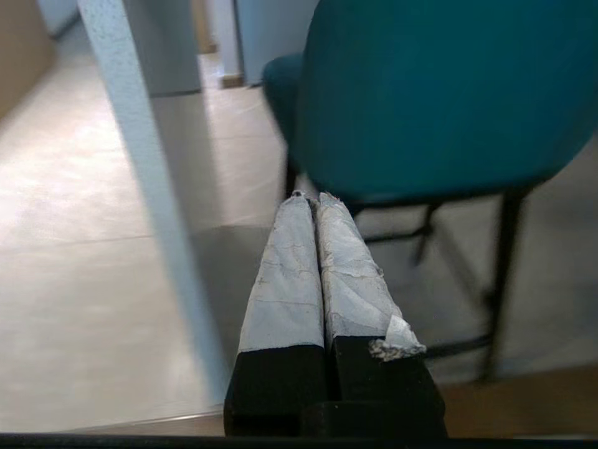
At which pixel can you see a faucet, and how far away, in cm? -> I can't see the faucet here.
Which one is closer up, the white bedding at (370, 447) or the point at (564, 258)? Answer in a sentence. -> I can't find the white bedding in this picture.
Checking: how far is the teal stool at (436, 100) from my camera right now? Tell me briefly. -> Looks like 40 cm.
